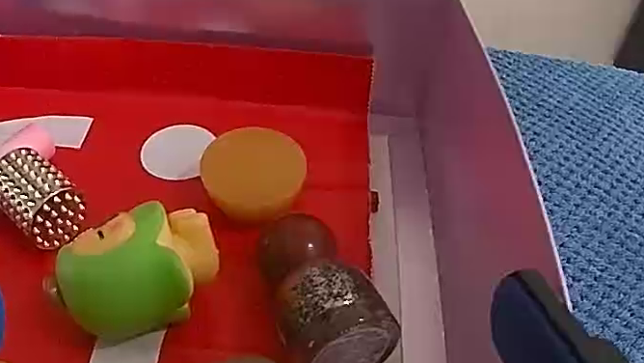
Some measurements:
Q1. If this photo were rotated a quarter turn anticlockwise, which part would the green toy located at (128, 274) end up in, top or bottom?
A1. Bottom

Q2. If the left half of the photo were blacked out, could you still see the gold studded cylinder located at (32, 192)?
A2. No

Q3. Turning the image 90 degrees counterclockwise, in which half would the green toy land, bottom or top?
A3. Bottom

